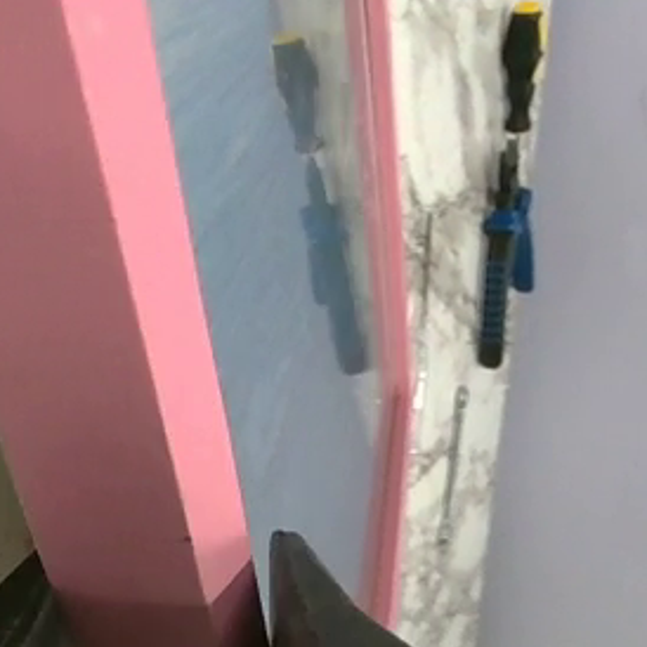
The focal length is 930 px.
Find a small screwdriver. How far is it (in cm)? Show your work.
Position in the image: (525, 27)
Endpoints: (523, 3), (523, 133)
Apparent size = 133 - 3 = 130 px
Physical size ~ 8.3 cm
Depth = focal length * physical size / apparent size = 930 * 8.3 / 130 = 59.4 cm
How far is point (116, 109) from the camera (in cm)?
9.0
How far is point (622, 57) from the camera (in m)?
0.71
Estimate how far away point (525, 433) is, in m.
0.77
